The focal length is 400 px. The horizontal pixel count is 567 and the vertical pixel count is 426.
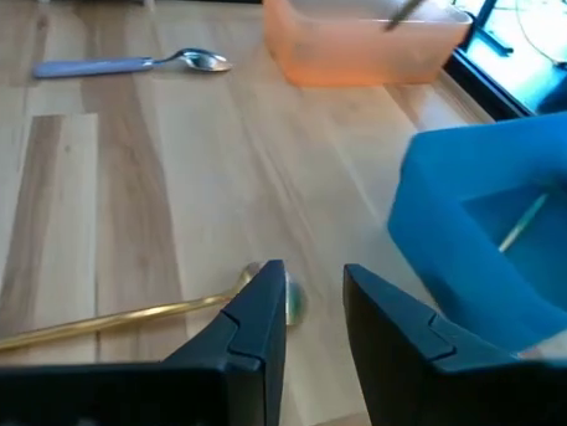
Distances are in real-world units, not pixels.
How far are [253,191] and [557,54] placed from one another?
3.31m

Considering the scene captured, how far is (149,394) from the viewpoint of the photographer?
0.03 m

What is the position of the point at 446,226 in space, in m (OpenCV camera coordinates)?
(0.086, 0.007, 0.212)

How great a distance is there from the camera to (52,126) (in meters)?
0.29

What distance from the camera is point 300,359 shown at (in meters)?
0.20

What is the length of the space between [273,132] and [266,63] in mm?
110

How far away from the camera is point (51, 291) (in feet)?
0.68

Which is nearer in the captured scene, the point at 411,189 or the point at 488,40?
the point at 411,189

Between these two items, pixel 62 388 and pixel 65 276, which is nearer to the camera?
pixel 62 388

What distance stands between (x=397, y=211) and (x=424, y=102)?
0.19 metres

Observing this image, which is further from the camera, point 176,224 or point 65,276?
point 176,224

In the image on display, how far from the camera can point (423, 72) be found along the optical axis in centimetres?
40.9

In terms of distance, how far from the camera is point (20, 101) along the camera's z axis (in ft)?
0.99

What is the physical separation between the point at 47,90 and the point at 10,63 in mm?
51

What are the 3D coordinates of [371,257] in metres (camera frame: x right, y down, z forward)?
(0.056, 0.028, 0.256)

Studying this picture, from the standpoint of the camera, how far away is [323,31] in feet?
1.14

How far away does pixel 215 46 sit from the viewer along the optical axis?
1.325 ft

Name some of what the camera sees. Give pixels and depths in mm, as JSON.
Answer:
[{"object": "gold spoon", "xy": [527, 219], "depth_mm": 300}]
